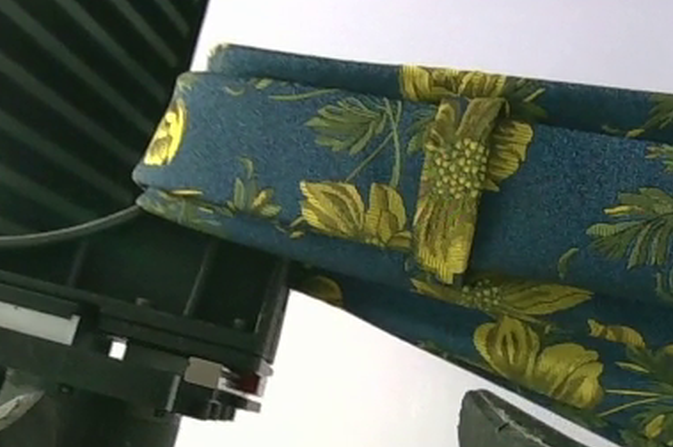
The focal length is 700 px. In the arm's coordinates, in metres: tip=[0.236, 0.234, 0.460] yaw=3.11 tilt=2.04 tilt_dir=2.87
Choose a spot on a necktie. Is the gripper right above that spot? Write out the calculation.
Necktie: at (560, 190)
Where the gripper would land: (253, 410)
Error right in the image: about 0.076 m
Error up in the image: about -0.027 m (measured parallel to the ground, though from here the point appears above the landing spot)
Image right, in the arm's axes = (cos(yaw), sin(yaw)) = (cos(3.11), sin(3.11)) = (-1.000, 0.032)
Image up, in the arm's axes = (-sin(yaw), cos(yaw)) = (-0.032, -1.000)
Move = error right * image right + error up * image up = 0.076 * (-1.000, 0.032) + (-0.027) * (-0.032, -1.000) = (-0.075, 0.029) m
Target = tip + move = (0.236, 0.234) + (-0.075, 0.029) = (0.161, 0.263) m
Length of the move = sqrt((-0.075)^2 + 0.029^2) = 0.080 m
Lined up (within 0.02 m)? 0.080 >= 0.02, so no
